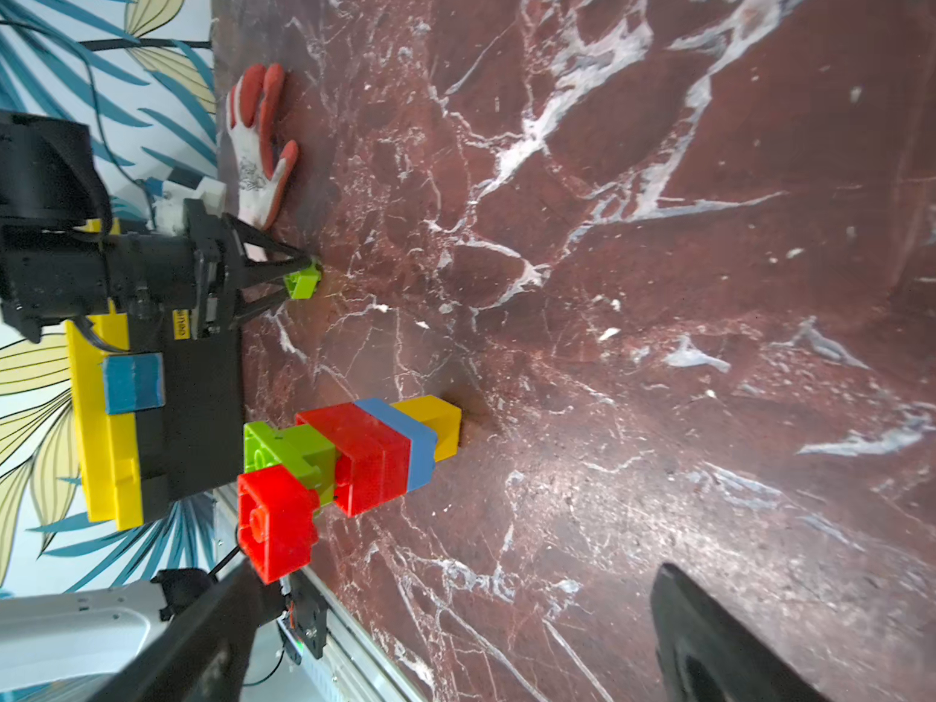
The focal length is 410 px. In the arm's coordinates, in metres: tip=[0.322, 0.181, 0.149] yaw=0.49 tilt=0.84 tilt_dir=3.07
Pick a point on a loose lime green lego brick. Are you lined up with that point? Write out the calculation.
Loose lime green lego brick: pixel (303, 281)
Spot straight below the gripper: (656, 452)
Offset right in the image: about -0.328 m
Offset up in the image: about 0.098 m
Image right, in the arm's axes = (cos(yaw), sin(yaw)) = (cos(0.49), sin(0.49)) = (0.882, 0.471)
Image up, in the arm's axes = (-sin(yaw), cos(yaw)) = (-0.471, 0.882)
Move = offset right * image right + offset up * image up = -0.328 * (0.882, 0.471) + 0.098 * (-0.471, 0.882) = (-0.335, -0.068) m
New position = tip + move = (0.322, 0.181) + (-0.335, -0.068) = (-0.013, 0.113) m
Length of the move = sqrt((-0.335)^2 + (-0.068)^2) = 0.342 m
Lined up (within 0.02 m)? 0.342 >= 0.02, so no
